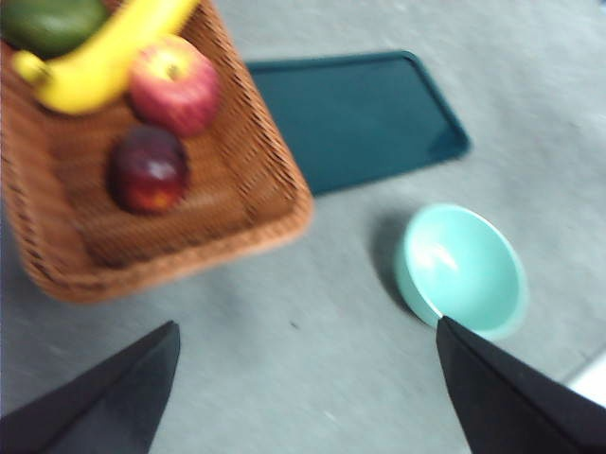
If the gripper must avoid moving toward the red apple, should it shift right or left in the camera image?
a. left
b. right
b.
From the camera, which is not to the right of the other, the red apple or the green fruit located at (48, 20)?
a. the red apple
b. the green fruit
b.
If the hand sits mid-frame, which side of it, left or right, has less room to spare because of the green fruit located at (48, 20)?
a. right
b. left
b.
